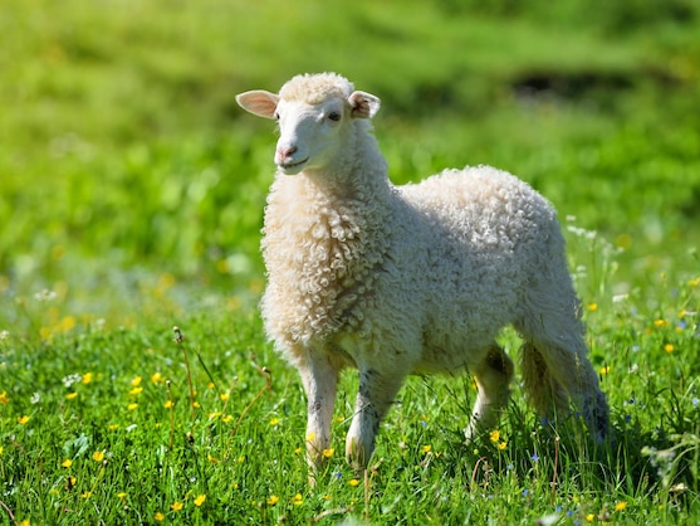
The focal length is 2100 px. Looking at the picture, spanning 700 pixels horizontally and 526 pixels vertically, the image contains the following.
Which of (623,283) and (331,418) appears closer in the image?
(331,418)

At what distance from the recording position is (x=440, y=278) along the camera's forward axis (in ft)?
25.9

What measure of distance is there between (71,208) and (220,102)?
823cm

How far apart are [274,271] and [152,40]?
22871 mm

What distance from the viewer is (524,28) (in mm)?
39409

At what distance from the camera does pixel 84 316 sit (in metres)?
14.2

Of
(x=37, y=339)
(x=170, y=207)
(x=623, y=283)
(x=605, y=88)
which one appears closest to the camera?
(x=37, y=339)

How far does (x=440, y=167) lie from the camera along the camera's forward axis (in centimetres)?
1983

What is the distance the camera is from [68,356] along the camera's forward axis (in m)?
10.2

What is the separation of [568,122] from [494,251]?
22894 mm

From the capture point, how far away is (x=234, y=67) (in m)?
29.2

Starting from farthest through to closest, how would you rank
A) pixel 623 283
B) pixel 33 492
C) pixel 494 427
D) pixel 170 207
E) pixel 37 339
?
pixel 170 207 > pixel 623 283 > pixel 37 339 > pixel 494 427 > pixel 33 492

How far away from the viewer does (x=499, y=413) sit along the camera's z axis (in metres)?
9.06

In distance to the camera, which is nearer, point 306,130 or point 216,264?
point 306,130

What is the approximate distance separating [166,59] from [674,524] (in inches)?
916

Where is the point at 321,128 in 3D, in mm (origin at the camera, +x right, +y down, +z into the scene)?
(-103, -475, 7461)

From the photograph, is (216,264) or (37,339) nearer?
(37,339)

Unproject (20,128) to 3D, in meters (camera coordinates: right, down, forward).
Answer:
(-4.04, -1.64, 25.76)

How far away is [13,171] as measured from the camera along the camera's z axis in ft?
75.0

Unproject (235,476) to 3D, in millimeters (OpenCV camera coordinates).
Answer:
(-385, 717, 7070)

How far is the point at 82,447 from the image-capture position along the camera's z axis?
25.2ft

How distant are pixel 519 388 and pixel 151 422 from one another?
1983 millimetres

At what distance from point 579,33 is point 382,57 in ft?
29.3
